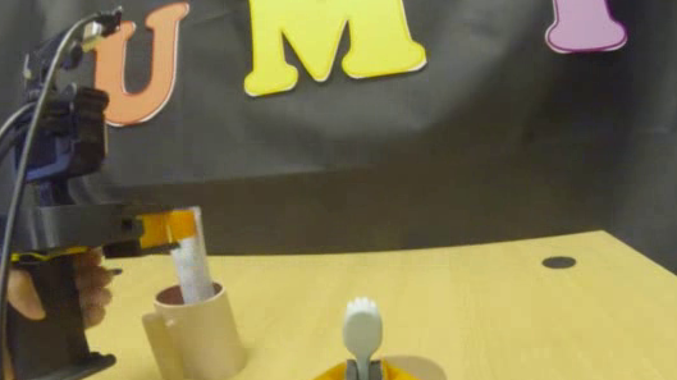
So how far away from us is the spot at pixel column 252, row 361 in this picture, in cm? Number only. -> 37.5
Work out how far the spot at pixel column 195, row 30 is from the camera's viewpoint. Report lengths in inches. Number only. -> 31.4
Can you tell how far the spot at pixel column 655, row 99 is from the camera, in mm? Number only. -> 525
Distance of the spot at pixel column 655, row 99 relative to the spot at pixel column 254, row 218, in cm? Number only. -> 77.2
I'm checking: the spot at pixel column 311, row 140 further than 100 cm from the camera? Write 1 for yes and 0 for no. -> 0
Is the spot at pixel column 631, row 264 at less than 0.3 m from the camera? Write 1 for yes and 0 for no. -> 0
